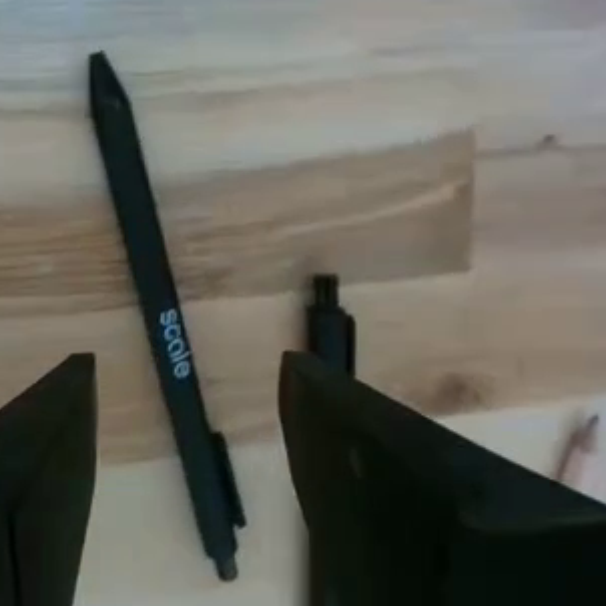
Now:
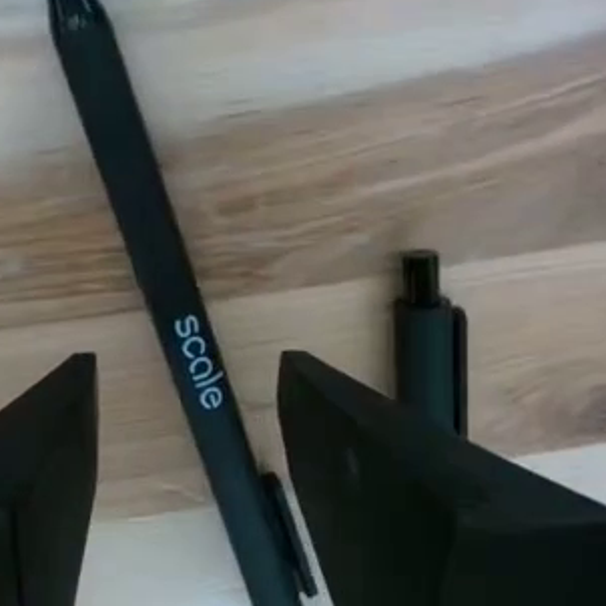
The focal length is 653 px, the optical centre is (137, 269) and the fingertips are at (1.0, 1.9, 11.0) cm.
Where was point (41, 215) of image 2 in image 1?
[67, 233]
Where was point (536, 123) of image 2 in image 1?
[403, 192]
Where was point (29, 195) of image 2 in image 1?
[59, 217]
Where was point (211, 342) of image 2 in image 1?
[183, 329]
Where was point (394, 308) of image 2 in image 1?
[307, 312]
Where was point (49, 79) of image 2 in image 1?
[82, 137]
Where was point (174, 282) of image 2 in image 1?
[160, 285]
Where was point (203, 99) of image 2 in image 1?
[184, 160]
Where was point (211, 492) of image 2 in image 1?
[176, 446]
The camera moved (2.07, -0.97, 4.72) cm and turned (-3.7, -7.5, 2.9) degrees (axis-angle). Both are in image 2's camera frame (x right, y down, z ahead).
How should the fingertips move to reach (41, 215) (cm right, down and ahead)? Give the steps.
Match in image 1: (67, 233)
Lens distortion: small
Corrected for the turn = (67, 233) rotated by (3.7, 7.5, -2.9) degrees = (150, 192)
Disparity in x = 150 - 41 = 109 px
Pixels from centre = 150 - 137 = 13 px
Depth = (focal length * move right - pixels from centre * move ahead) / disparity = (653 * 2.07 - 13 * 4.72) / 109 = (1351.71 - 61.36) / 109 = 1290.35 / 109 = 11.8 cm
Right of the camera = (x - centre x) * depth / focal length = (41 - 137) * 11.8 / 653 = -1.7 cm
Down from the camera = (y - centre y) * depth / focal length = (215 - 269) * 11.8 / 653 = -1.0 cm
Offset = (right, down, depth) - fingertips = (-1.7, -1.0, 11.8) - (1.0, 1.9, 11.0) = (-2.7, -2.9, 0.8) cm
Between the fingers? no
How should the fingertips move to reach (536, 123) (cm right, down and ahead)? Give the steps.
Match in image 1: (403, 192)
Lens distortion: small, but the shift is too small to rely on once the turn is undone
Depth by eye ~ 12.0 cm
Right of the camera = (x - centre x) * depth / focal length = (536 - 137) * 12.0 / 653 = 7.3 cm
Down from the camera = (y - centre y) * depth / focal length = (123 - 269) * 12.0 / 653 = -2.7 cm
Offset = (right, down, depth) - fingertips = (7.3, -2.7, 12.0) - (1.0, 1.9, 11.0) = (6.3, -4.6, 1.0) cm
Between the fingers? no
